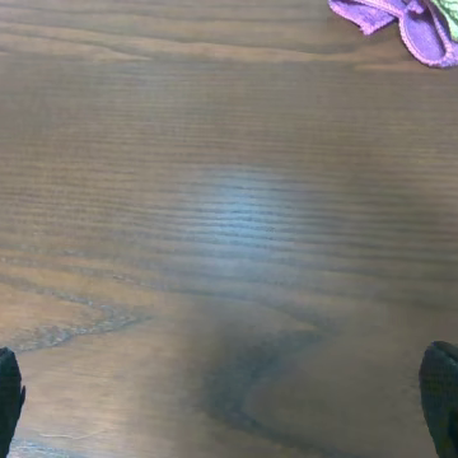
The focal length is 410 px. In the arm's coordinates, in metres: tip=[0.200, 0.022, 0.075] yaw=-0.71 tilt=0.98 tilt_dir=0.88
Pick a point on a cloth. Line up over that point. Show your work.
Cloth: at (437, 51)
Going straight down, the gripper lands at: (217, 423)
Gap right in the picture ≈ 0.143 m
Gap up in the picture ≈ 0.218 m
Picture right, in the arm's axes = (cos(yaw), sin(yaw)) = (cos(-0.71), sin(-0.71)) = (0.758, -0.652)
Picture up, in the arm's axes = (-sin(yaw), cos(yaw)) = (0.652, 0.758)
Move = gap right × picture right + gap up × picture up = 0.143 × (0.758, -0.652) + 0.218 × (0.652, 0.758) = (0.251, 0.072) m
New position = tip + move = (0.200, 0.022) + (0.251, 0.072) = (0.451, 0.094) m
Distance to move = √(0.251² + 0.072²) = 0.261 m
Lined up to begin with (within 0.02 m)? 0.261 ≥ 0.02, so no
